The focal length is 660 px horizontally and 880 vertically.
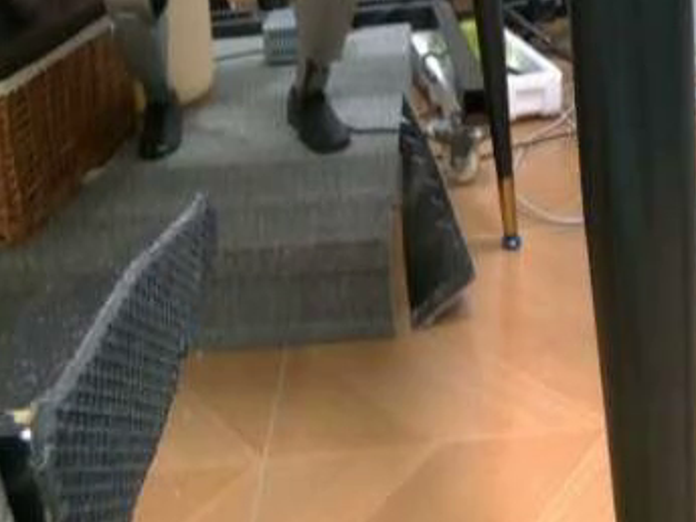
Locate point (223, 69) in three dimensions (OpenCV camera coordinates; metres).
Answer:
(-0.276, -0.327, 1.507)

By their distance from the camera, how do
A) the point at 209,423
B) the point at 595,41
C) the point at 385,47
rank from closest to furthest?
the point at 595,41, the point at 209,423, the point at 385,47

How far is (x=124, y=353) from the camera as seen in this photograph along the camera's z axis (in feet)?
0.309

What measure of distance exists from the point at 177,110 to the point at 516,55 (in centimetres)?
80.5

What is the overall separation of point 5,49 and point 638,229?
0.883 meters

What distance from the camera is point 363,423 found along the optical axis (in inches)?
30.72

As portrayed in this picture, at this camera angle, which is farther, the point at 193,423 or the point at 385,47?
the point at 385,47

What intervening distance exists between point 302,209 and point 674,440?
2.333 ft

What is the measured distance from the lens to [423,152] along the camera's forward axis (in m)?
1.122

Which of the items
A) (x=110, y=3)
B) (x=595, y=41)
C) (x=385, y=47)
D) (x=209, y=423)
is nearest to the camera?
(x=595, y=41)

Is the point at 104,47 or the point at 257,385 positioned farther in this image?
the point at 104,47

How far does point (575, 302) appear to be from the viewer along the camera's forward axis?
2.939ft

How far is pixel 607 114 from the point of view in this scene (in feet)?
0.805

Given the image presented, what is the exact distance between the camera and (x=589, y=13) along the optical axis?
9.29 inches

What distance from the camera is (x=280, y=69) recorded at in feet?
4.805

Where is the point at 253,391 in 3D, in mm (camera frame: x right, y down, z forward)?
(-114, 122, 852)

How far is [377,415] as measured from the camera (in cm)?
78.4

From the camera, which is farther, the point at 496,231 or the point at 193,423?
the point at 496,231

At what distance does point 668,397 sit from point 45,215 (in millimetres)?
948

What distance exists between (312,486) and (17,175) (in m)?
0.542

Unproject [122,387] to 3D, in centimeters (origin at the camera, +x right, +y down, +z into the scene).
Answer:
(-3.0, 1.3, 9.4)

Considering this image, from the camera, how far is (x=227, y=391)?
0.860 meters

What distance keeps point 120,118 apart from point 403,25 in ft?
2.483
